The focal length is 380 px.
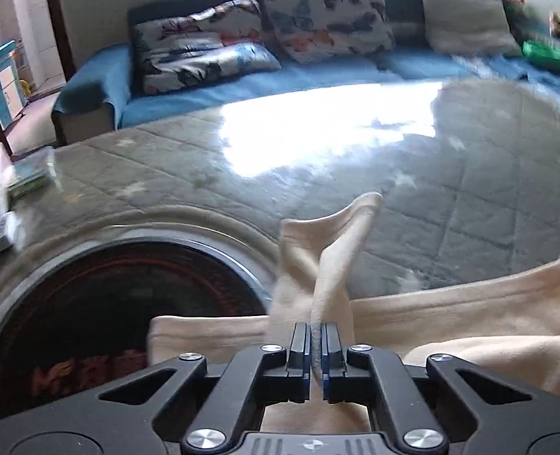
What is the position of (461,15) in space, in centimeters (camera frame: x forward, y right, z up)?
(170.2, 101.0, 124.1)

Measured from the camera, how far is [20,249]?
0.299 meters

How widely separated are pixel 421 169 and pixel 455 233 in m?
0.089

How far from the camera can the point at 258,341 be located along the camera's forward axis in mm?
209

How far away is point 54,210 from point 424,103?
0.458 metres

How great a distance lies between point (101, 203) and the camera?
33.7cm

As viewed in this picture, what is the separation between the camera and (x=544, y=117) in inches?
16.22

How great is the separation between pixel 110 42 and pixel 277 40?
0.906 meters

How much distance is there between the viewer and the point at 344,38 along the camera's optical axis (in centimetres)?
167.1

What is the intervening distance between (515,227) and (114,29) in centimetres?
205.5

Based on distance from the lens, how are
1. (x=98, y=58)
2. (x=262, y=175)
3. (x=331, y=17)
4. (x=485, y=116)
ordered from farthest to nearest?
(x=331, y=17) > (x=98, y=58) > (x=485, y=116) > (x=262, y=175)

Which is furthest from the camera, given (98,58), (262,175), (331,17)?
(331,17)

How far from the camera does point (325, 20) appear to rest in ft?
5.382

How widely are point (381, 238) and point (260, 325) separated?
11.2 cm

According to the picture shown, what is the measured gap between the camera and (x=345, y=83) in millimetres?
1393

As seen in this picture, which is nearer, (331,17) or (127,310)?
(127,310)

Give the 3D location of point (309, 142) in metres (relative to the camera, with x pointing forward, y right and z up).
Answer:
(0.377, 0.030, 0.087)

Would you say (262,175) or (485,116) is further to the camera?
(485,116)

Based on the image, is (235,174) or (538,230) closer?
(538,230)

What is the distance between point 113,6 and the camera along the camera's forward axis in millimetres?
1569

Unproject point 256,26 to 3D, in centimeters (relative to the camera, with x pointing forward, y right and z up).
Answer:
(163.8, -13.2, 98.5)

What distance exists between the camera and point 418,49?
175.3 centimetres

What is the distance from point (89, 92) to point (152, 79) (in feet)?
1.305
